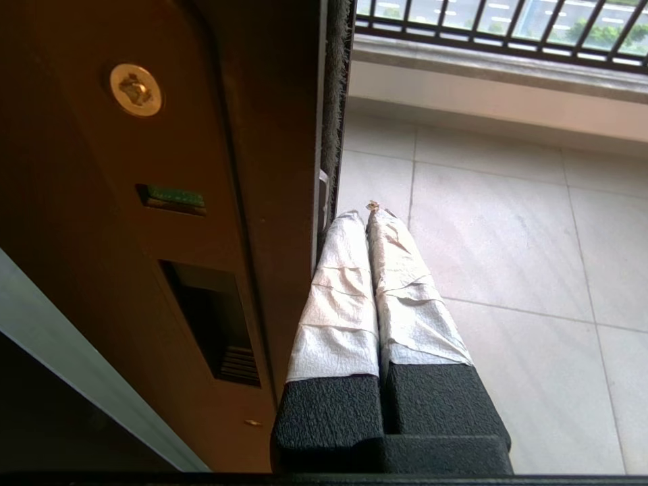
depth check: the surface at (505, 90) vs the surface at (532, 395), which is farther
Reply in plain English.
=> Comparing how far the surface at (505, 90) and the surface at (532, 395) are from the camera, the farther is the surface at (505, 90).
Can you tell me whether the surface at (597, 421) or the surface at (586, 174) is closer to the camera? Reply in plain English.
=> For the surface at (597, 421) versus the surface at (586, 174), closer to the camera is the surface at (597, 421).
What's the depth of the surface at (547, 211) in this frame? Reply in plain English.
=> The surface at (547, 211) sits 5.3 feet from the camera.
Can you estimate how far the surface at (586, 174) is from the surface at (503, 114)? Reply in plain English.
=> The distance of the surface at (503, 114) from the surface at (586, 174) is about 1.3 feet.
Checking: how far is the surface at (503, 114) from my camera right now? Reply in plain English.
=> The camera sees the surface at (503, 114) at a depth of 5.8 feet.
